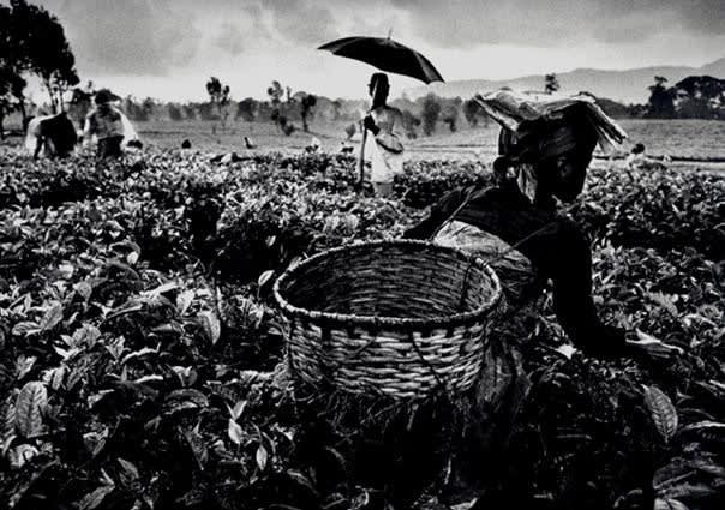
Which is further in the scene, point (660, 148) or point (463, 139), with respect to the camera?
point (463, 139)

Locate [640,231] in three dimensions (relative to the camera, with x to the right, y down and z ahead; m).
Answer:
(2.94, -0.25, 5.26)

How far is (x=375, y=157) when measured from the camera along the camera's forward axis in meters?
8.35

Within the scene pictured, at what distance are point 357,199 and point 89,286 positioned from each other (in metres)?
2.69

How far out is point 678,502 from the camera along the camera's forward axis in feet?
3.56

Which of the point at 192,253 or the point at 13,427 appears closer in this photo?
the point at 13,427

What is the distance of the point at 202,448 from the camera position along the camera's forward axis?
3.85 feet

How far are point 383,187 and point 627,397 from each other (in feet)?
22.8

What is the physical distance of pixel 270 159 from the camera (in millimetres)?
12883

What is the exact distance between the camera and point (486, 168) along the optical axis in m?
10.7

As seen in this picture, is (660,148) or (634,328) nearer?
(634,328)

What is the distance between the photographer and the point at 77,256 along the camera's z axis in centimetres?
262

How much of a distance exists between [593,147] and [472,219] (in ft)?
1.68

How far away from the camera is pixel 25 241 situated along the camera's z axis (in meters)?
2.95

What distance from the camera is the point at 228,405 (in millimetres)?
1413

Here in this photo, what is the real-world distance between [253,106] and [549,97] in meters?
83.3

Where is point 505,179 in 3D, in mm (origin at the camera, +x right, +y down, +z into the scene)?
(596, -314, 2066)

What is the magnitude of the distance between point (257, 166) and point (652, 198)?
5215 millimetres

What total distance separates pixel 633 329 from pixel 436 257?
2.85 ft

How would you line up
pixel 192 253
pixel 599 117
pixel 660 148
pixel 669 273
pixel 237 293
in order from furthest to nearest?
1. pixel 660 148
2. pixel 192 253
3. pixel 669 273
4. pixel 237 293
5. pixel 599 117

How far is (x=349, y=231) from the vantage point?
3.13 m

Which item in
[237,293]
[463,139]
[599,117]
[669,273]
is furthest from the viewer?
[463,139]

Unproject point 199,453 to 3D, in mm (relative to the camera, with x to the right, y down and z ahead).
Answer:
(-381, 464, 1165)
